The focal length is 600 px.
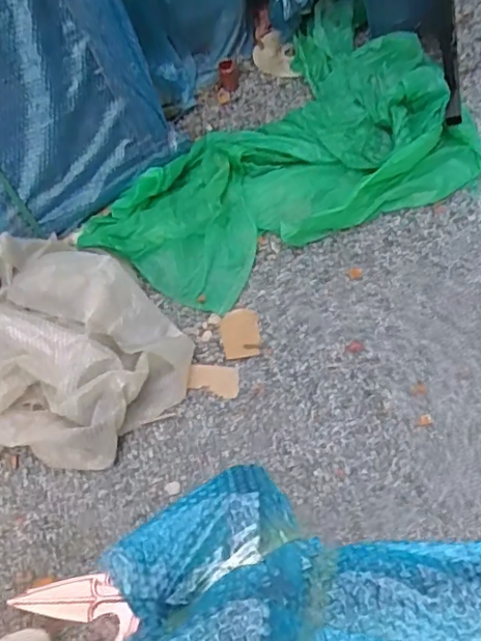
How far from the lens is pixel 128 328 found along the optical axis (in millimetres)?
1324

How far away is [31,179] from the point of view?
146.3 cm

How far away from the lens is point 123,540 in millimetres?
569

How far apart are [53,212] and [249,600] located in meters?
1.280

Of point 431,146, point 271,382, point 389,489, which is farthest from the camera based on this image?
point 431,146

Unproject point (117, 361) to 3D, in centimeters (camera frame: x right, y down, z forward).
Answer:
(-25.8, 8.6, 126.2)

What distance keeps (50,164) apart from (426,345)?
1.006 m

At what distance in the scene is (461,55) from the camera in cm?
198.6

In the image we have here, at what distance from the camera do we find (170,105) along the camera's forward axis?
187.4 cm

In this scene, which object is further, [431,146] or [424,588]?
[431,146]

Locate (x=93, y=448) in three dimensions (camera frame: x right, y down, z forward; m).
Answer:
(-0.302, 0.264, 1.236)

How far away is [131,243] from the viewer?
1.528m

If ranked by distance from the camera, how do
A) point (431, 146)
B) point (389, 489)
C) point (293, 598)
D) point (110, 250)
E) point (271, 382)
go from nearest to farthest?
point (293, 598)
point (389, 489)
point (271, 382)
point (110, 250)
point (431, 146)

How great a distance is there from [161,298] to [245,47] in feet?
3.918

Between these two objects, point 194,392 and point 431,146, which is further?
point 431,146

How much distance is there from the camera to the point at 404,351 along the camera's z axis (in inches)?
54.74

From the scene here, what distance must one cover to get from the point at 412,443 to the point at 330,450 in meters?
0.178

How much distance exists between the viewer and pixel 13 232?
1.460 metres

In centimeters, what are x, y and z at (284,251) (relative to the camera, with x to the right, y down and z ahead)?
(11.4, -17.7, 154.3)

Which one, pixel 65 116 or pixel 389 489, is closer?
pixel 389 489

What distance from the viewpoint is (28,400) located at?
4.187 ft

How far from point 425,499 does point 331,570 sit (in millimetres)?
737

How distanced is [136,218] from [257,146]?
0.383m
